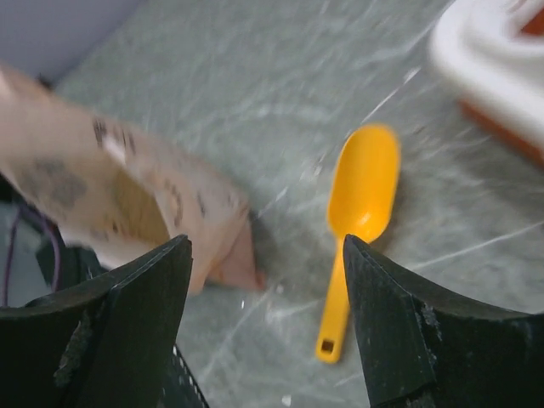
measured depth of the yellow scoop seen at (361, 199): 13.0 inches
the paper bag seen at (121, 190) forward separation from fingertips along the gripper's pointing direction: 3.5 inches
required lateral move for the yellow scoop: right
the paper bag side relative to gripper (left/right): left
